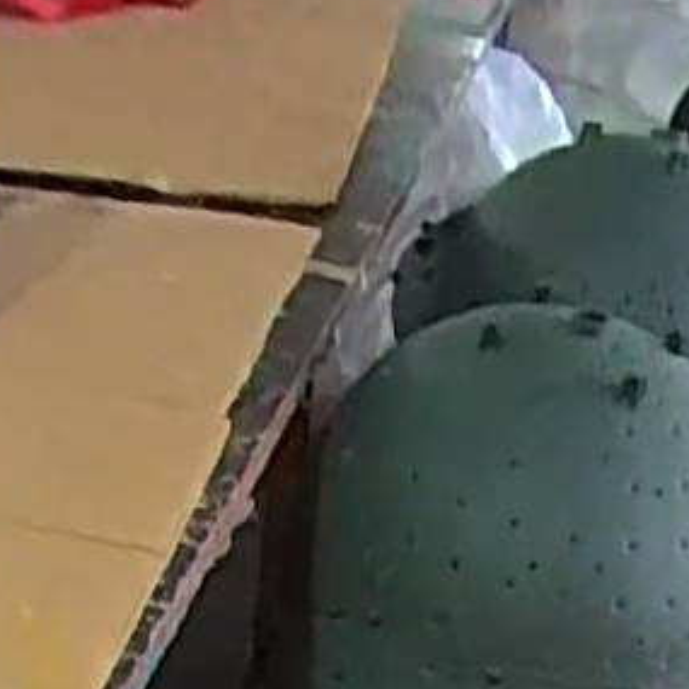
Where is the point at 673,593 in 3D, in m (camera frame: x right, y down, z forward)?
(0.193, 0.146, 0.916)

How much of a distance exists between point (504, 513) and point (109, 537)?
11.00 inches

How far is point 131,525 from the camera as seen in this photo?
0.722m

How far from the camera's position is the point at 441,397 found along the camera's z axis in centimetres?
97.7

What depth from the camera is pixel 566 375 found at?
962 mm

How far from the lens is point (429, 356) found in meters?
1.033

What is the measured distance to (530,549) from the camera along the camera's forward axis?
0.897m

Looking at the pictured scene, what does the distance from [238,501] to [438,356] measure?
260 millimetres

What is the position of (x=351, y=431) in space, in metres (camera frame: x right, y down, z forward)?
(0.005, 0.057, 1.030)

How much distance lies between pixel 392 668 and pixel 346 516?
0.321 ft

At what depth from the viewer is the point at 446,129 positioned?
6.947ft

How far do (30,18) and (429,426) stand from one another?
1.481 metres

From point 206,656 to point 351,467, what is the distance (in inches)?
8.17

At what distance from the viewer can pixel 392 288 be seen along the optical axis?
241.5cm

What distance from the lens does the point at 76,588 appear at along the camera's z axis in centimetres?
66.4

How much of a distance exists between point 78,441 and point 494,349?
0.302 metres

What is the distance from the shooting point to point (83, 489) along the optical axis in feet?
2.402

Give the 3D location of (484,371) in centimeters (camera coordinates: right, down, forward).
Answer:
(8.7, 1.7, 98.2)
